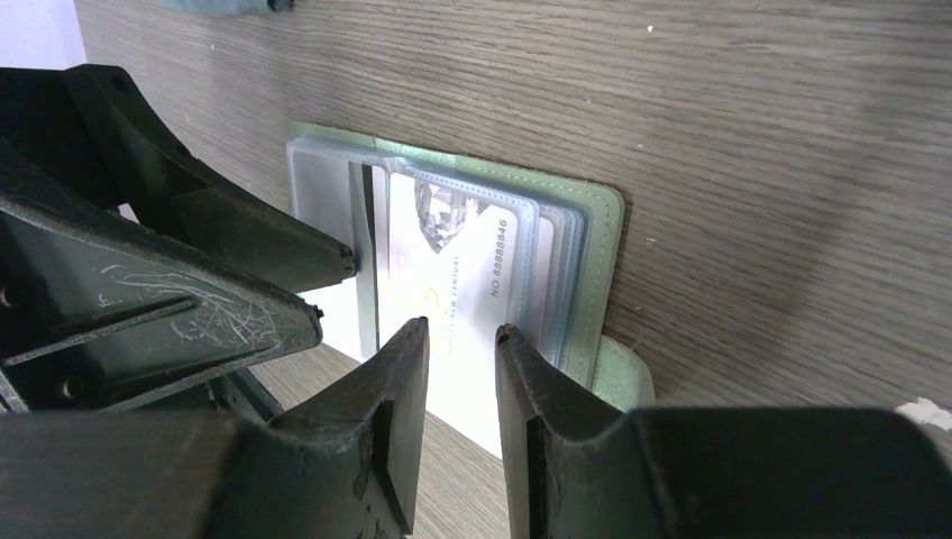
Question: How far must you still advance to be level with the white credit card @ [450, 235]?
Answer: 26 mm

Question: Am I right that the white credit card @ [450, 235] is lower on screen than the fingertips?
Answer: no

